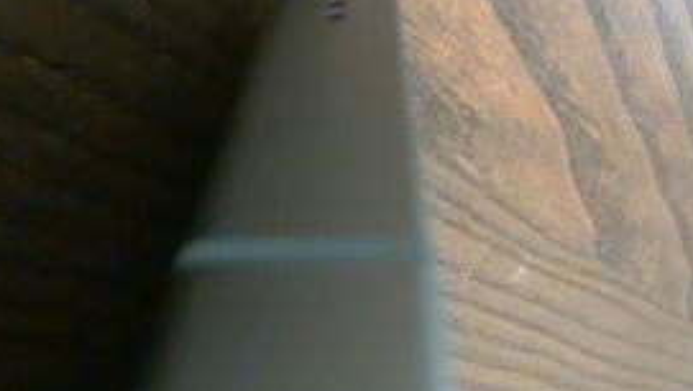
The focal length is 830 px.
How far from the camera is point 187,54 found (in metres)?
0.07

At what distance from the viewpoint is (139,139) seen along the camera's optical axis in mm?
67

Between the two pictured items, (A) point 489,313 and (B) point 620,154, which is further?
(B) point 620,154

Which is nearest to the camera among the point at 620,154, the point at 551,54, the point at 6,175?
the point at 6,175

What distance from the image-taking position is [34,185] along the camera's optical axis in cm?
6.1

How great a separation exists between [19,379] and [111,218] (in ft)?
0.05

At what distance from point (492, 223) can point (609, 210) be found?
0.05 meters

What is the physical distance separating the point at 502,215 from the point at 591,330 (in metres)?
0.06

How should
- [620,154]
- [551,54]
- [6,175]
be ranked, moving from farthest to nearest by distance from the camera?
1. [620,154]
2. [551,54]
3. [6,175]

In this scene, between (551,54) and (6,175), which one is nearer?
(6,175)

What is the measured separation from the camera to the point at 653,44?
0.15 meters

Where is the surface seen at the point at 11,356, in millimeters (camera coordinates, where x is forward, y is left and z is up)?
(63, 26, -12)

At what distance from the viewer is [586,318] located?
162mm

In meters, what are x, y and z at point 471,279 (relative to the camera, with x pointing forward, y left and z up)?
(0.119, -0.018, -0.012)

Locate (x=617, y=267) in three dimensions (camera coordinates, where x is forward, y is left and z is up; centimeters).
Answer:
(16.7, -5.5, -1.5)

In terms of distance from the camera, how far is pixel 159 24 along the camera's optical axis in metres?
0.07

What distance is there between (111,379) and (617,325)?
0.13 m

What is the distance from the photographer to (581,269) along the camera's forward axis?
151 mm

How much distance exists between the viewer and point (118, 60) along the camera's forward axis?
2.50 inches

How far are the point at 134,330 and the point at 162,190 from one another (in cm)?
1.3

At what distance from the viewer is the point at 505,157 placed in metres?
0.12
